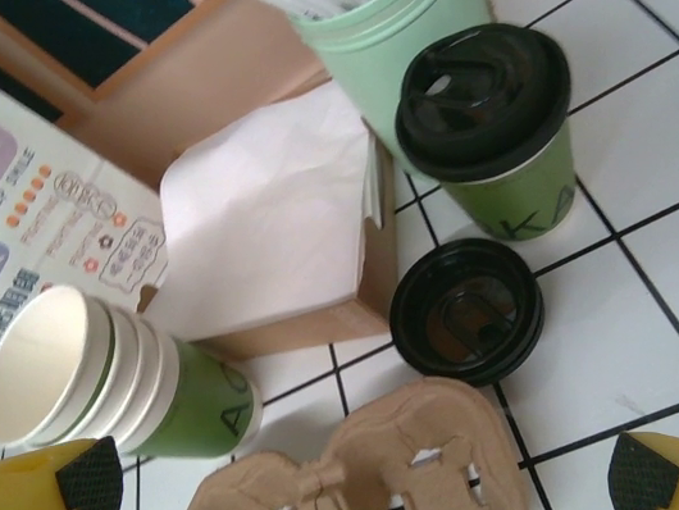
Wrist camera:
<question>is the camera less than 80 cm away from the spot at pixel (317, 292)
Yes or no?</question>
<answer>yes</answer>
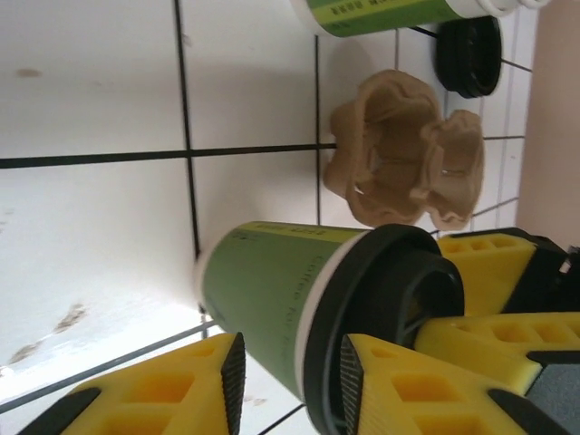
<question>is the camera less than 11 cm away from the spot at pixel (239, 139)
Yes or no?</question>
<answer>no</answer>
